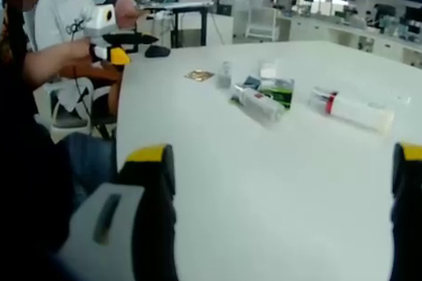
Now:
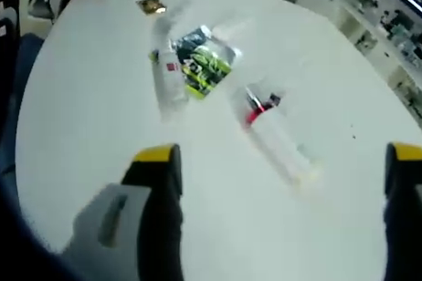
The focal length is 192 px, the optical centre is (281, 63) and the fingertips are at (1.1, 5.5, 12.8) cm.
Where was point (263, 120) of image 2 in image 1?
[338, 102]
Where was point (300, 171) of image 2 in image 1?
[379, 119]
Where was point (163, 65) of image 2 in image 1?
[250, 98]
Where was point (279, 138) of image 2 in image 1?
[354, 107]
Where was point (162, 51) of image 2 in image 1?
[242, 91]
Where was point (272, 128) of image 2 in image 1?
[346, 104]
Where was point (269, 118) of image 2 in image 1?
[341, 99]
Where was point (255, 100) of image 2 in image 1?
[324, 95]
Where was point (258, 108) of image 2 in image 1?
[329, 97]
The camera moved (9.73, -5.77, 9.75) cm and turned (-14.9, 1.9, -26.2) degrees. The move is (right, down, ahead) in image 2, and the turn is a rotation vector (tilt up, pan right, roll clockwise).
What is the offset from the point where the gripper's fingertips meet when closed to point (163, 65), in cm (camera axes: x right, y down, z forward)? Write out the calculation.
Match in image 1: (250, 98)
Lens distortion: too large to triangulate
Depth by eye ~ 22.9 cm
Right of the camera ~ -16.3 cm
Down from the camera ~ 0.2 cm
From the fingertips = (right, down, depth) - fingertips = (-16.3, 0.2, 22.9) - (1.1, 5.5, 12.8) = (-17.4, -5.3, 10.1) cm
Would closing now pinch that exact spot? no
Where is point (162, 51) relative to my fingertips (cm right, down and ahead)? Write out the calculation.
Match in image 1: (242, 91)
Lens distortion: too large to triangulate
Depth by eye ~ 24.5 cm
Right of the camera ~ -17.6 cm
Down from the camera ~ -1.8 cm
From the fingertips = (right, down, depth) - fingertips = (-17.6, -1.8, 24.5) - (1.1, 5.5, 12.8) = (-18.7, -7.3, 11.7) cm
Would closing now pinch that exact spot? no
